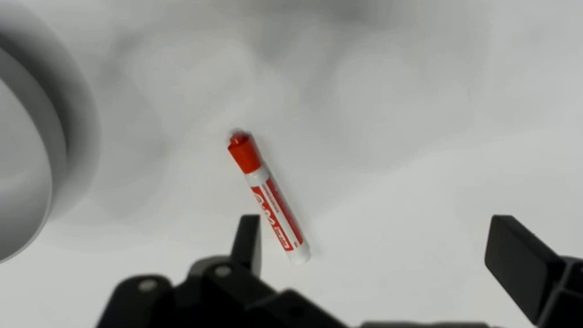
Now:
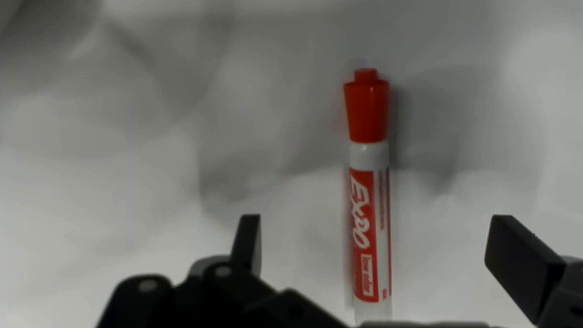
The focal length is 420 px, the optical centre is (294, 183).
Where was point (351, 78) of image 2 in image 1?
[229, 143]
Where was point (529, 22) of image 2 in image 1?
[314, 82]
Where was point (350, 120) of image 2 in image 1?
[239, 164]
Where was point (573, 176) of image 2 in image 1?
[383, 150]
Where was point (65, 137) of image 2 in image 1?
[107, 210]
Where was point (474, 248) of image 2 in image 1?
[345, 205]
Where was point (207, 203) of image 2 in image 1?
[188, 221]
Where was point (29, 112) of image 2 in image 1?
[87, 203]
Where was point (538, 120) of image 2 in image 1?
[346, 128]
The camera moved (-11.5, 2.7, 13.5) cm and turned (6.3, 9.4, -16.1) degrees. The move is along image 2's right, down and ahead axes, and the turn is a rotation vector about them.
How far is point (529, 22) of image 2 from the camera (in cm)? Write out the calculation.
Match in image 1: (314, 82)
Lens distortion: small
Without the rotation = (314, 82) rotated by (-6.3, -9.4, 16.1) degrees = (266, 129)
Shift in x = 266 - 529 = -263 px
Pixels from centre = 266 - 294 = -28 px
Depth = (focal length * move right - pixels from centre * move ahead) / shift = (420 * (-11.5) - (-28) * 13.5) / (-263) = (-4830 - (-378)) / (-263) = -4452 / (-263) = 16.9 cm
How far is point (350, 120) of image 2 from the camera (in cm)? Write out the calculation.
Match in image 1: (239, 164)
Lens distortion: small
Without the rotation = (239, 164) rotated by (-6.3, -9.4, 16.1) degrees = (169, 185)
Shift in x = 169 - 350 = -181 px
Pixels from centre = 169 - 294 = -125 px
Depth = (focal length * move right - pixels from centre * move ahead) / shift = (420 * (-11.5) - (-125) * 13.5) / (-181) = (-4830 - (-1687.5)) / (-181) = -3142.5 / (-181) = 17.4 cm
